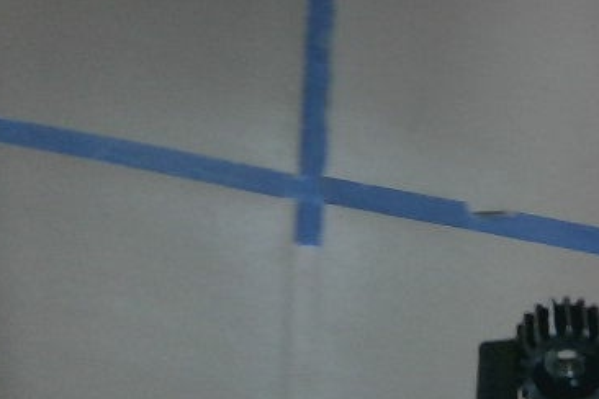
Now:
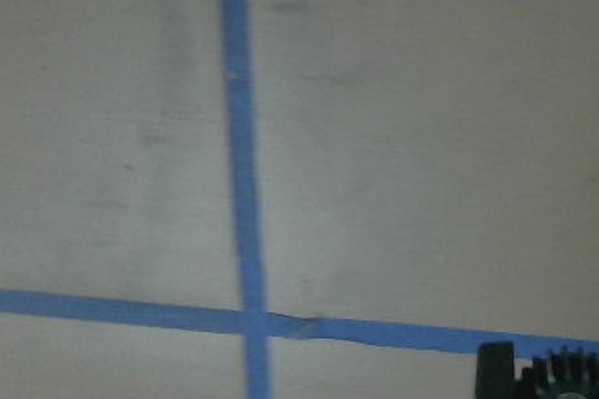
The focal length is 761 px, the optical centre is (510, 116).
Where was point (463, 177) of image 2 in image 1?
out of view
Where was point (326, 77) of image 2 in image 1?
out of view
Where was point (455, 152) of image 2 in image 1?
out of view
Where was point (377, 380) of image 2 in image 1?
out of view
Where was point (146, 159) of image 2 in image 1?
out of view
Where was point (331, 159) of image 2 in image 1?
out of view
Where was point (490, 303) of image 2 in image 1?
out of view
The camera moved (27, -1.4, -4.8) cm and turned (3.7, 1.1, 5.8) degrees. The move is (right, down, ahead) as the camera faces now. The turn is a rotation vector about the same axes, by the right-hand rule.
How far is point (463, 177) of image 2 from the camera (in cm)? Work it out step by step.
Match in image 1: out of view, so can't triangulate
Depth ≈ 27.0 cm
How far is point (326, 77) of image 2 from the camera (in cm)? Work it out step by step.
Match in image 1: out of view, so can't triangulate
Depth ≈ 26.6 cm
